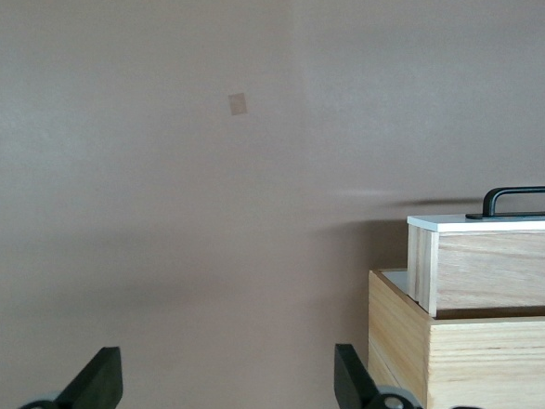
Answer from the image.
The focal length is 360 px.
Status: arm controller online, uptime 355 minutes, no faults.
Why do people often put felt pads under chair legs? Felt pads help keep chair legs from scratching the floor.
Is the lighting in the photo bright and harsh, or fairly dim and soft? The lighting is fairly dim and soft.
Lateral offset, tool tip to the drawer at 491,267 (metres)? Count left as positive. -0.283
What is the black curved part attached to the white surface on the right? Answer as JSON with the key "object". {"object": "handle"}
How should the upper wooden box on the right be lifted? Grip the black handle on top firmly and lift it slowly straight up.
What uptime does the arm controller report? The arm controller reports an uptime of 355 minutes.
